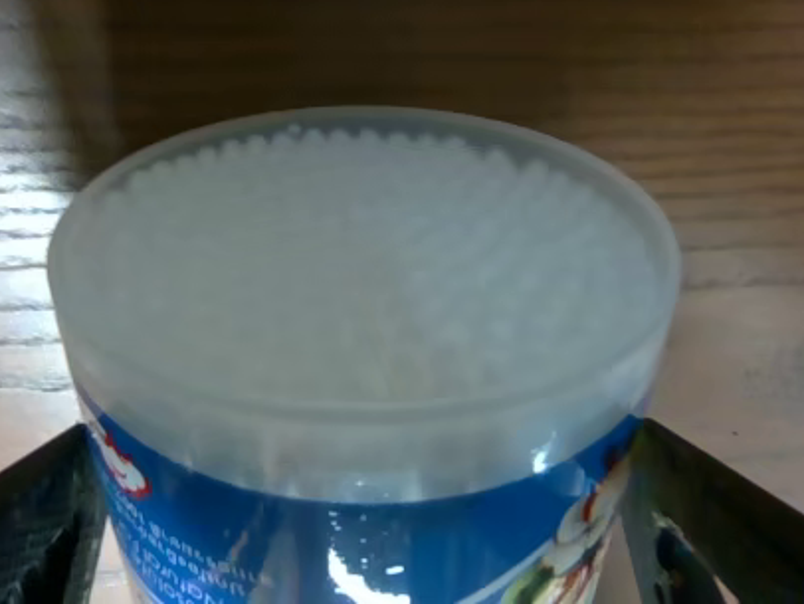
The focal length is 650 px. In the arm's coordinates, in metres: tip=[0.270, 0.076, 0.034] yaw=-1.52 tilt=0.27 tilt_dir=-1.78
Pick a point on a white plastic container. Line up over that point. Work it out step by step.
White plastic container: at (391, 507)
Where the gripper would land: (296, 306)
Error right in the image ~ 0.000 m
Error up in the image ~ 0.017 m (measured parallel to the ground, though from here the point appears below the landing spot)
Image right, in the arm's axes = (cos(yaw), sin(yaw)) = (cos(-1.52), sin(-1.52)) = (0.051, -0.999)
Image up, in the arm's axes = (-sin(yaw), cos(yaw)) = (0.999, 0.051)
Move = error right * image right + error up * image up = 0.000 * (0.051, -0.999) + 0.017 * (0.999, 0.051) = (0.017, 0.001) m
Goal = tip + move = (0.270, 0.076) + (0.017, 0.001) = (0.287, 0.077) m
Distance to move = sqrt(0.017**2 + 0.001**2) = 0.017 m
Lined up to begin with (within 0.02 m)? 0.017 < 0.02, so yes
